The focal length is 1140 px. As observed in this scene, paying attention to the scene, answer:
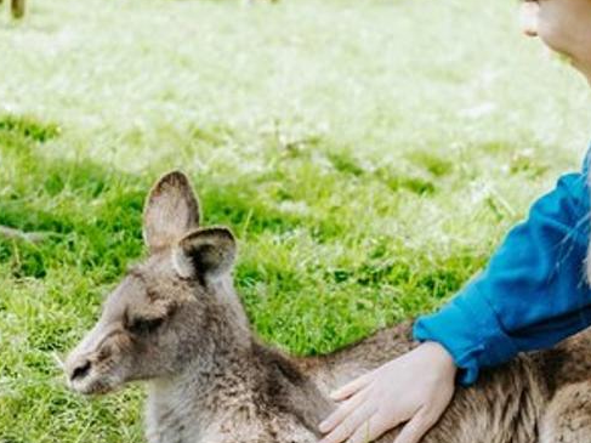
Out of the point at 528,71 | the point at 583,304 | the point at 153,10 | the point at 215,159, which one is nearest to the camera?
the point at 583,304

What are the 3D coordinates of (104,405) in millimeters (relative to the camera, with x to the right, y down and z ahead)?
(-538, 523, 3235)

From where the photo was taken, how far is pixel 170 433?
3.00m

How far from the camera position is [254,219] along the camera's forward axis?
14.9ft

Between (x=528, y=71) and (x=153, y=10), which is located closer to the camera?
(x=528, y=71)

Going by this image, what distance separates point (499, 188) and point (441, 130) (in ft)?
4.31

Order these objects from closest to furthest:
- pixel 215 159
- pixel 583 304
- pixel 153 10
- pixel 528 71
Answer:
pixel 583 304 < pixel 215 159 < pixel 528 71 < pixel 153 10

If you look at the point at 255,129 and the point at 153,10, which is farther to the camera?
the point at 153,10

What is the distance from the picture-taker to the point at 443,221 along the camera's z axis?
4.62 meters

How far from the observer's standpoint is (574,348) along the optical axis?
9.66 feet

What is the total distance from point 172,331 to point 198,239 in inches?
10.1

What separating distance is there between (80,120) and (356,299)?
2.36 metres

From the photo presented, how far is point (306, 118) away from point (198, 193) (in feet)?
5.50

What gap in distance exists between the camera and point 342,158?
5519mm

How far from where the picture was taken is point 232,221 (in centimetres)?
449

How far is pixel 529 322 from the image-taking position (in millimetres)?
2733

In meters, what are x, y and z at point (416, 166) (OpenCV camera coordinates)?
(0.59, -0.26, 5.53)

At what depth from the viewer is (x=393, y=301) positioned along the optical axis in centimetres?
393

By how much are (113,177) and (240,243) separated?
807mm

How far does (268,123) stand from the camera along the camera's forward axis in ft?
19.9

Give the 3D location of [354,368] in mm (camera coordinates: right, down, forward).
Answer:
(162, 398, 3081)

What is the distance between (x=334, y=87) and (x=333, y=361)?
449 cm

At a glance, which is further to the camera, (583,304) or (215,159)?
(215,159)
